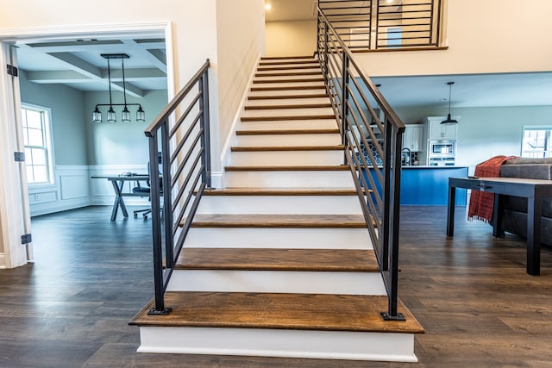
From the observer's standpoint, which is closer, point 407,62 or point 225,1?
point 225,1

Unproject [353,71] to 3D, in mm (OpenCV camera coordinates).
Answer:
(1146, -1665, 4230)

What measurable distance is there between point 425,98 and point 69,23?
23.0 feet

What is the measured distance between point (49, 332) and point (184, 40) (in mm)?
2098

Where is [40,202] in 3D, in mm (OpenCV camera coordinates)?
(-4557, 350, 5504)

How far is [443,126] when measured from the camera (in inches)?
296

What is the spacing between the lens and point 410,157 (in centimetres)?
797

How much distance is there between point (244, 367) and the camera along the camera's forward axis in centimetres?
128

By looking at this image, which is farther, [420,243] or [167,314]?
[420,243]

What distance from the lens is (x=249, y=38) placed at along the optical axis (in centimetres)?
401

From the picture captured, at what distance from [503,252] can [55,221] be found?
624 centimetres

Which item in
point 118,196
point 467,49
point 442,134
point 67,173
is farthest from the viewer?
point 442,134

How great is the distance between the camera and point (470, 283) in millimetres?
2139

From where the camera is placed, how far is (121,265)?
2.59 meters

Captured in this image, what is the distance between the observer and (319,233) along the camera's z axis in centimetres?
180

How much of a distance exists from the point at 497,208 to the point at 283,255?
3.17 metres

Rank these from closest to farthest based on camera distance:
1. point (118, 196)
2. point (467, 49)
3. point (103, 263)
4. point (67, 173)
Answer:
1. point (103, 263)
2. point (467, 49)
3. point (118, 196)
4. point (67, 173)

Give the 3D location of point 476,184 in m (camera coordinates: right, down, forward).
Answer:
(2.13, 0.01, 3.03)

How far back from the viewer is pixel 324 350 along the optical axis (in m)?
1.33

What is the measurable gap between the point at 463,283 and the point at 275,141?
6.47 ft

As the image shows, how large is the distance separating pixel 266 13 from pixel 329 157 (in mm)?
6800

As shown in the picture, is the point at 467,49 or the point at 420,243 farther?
the point at 467,49

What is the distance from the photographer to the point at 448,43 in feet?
13.0
